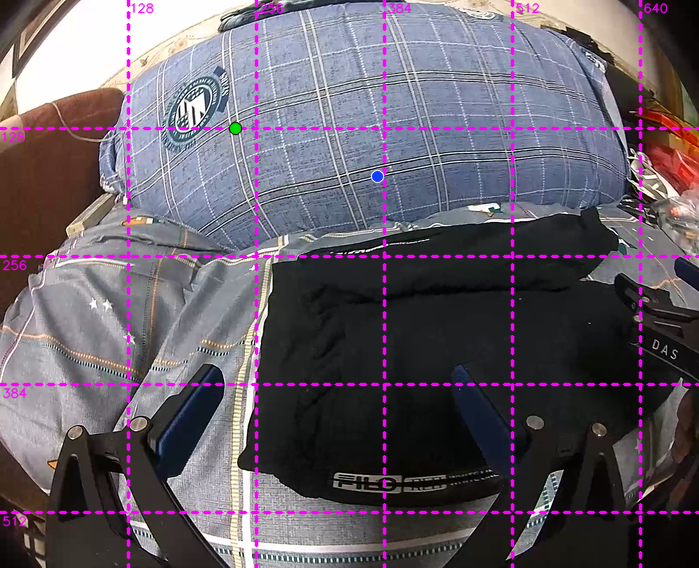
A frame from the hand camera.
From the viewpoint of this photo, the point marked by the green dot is 37.6 centimeters away.
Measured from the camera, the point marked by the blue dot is 40.6 centimeters away.
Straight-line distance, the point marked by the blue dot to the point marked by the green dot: 25.5 centimeters.
